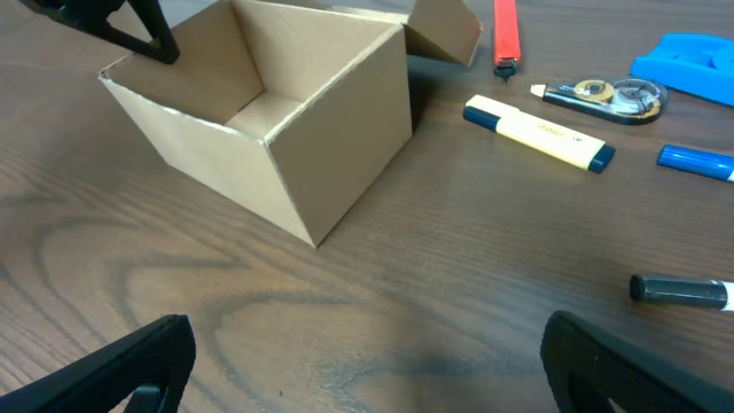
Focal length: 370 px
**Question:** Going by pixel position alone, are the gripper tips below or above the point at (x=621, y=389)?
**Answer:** above

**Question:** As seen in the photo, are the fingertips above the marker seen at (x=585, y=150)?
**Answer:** no

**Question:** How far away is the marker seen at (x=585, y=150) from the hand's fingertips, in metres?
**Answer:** 0.241 m

